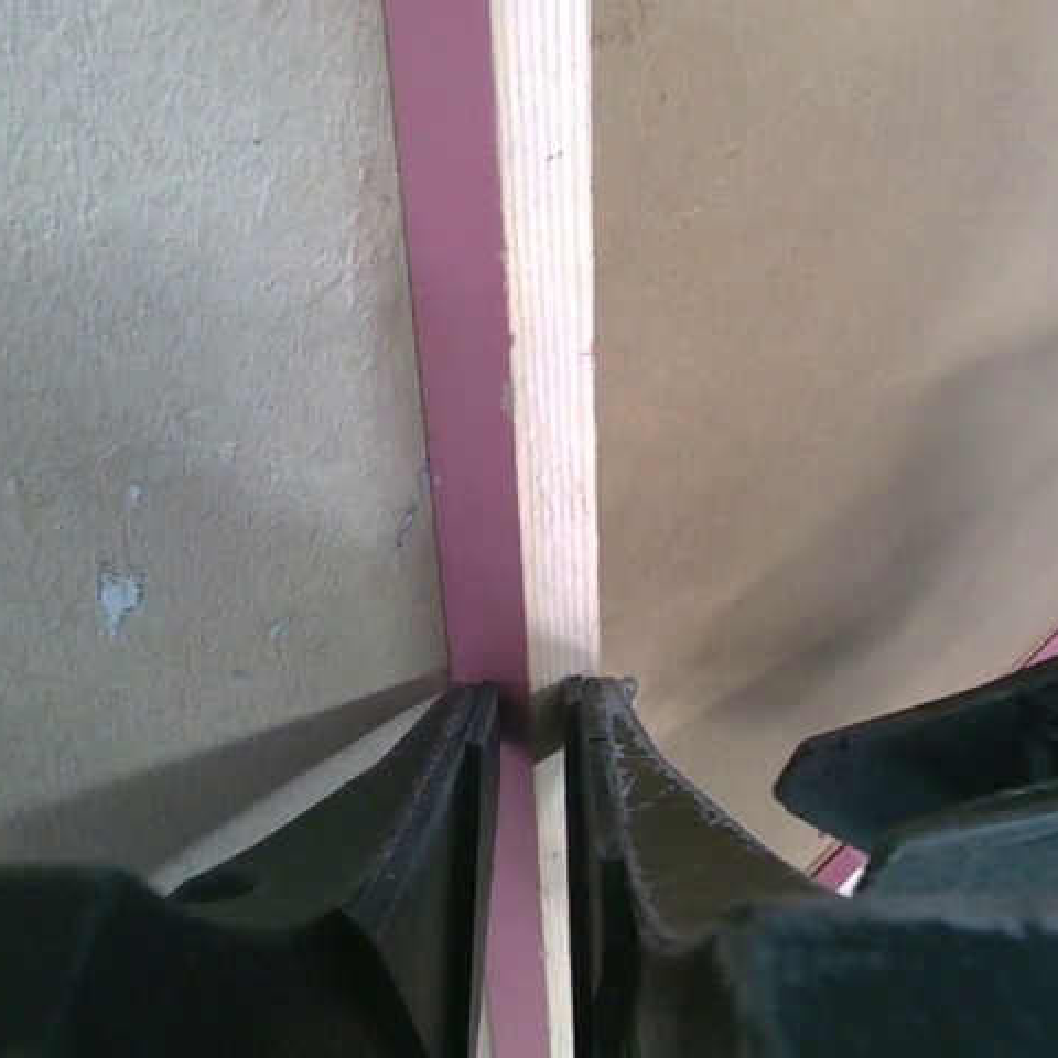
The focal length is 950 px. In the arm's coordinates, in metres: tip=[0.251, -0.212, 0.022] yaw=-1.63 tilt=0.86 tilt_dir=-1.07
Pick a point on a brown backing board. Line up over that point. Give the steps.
Brown backing board: pixel (904, 170)
Spot straight below the gripper: (535, 698)
Gap right in the image ~ 0.117 m
Gap up in the image ~ 0.074 m
Image right, in the arm's axes = (cos(yaw), sin(yaw)) = (cos(-1.63), sin(-1.63)) = (-0.059, -0.998)
Image up, in the arm's axes = (-sin(yaw), cos(yaw)) = (0.998, -0.059)
Move = gap right * image right + gap up * image up = 0.117 * (-0.059, -0.998) + 0.074 * (0.998, -0.059) = (0.067, -0.121) m
New position = tip + move = (0.251, -0.212) + (0.067, -0.121) = (0.318, -0.333) m
Length of the move = sqrt(0.067**2 + (-0.121)**2) = 0.138 m
Lined up already (within 0.02 m)? 0.138 >= 0.02, so no
